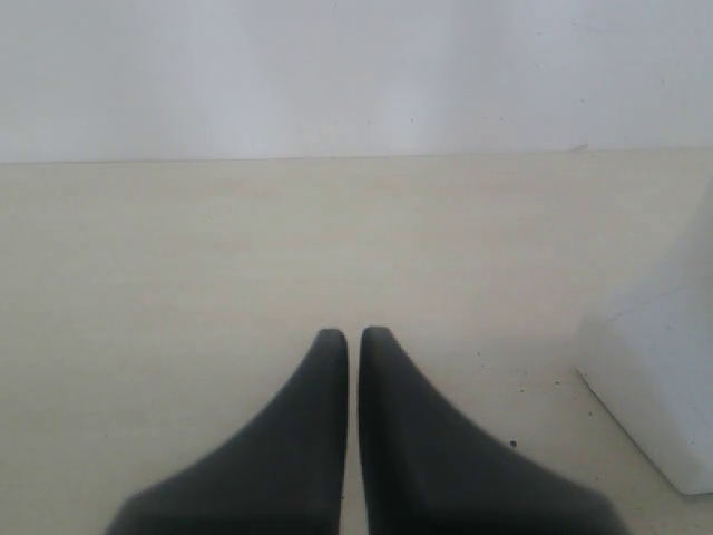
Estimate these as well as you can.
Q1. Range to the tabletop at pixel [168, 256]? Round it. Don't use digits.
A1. forty-seven centimetres

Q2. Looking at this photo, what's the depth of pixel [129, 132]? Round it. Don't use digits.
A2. sixty-three centimetres

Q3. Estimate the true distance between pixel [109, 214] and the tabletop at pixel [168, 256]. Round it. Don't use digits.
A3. eleven centimetres

